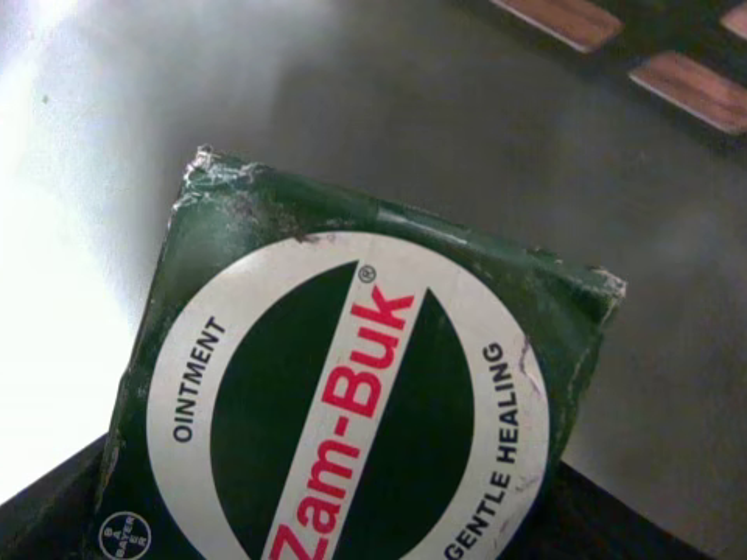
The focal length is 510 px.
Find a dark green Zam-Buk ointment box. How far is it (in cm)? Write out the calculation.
Position in the image: (358, 374)
Opposite edges: (136, 348), (548, 473)
Size in pixels = √((548 − 136)² + (473 − 348)²) = 431 px
True size ≈ 6.1 cm
Distance from the camera = focal length × true size / size in pixels = 510 × 6.1 / 431 = 7.2 cm
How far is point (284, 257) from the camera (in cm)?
7.1
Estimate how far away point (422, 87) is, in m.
0.127
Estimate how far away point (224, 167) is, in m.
0.072
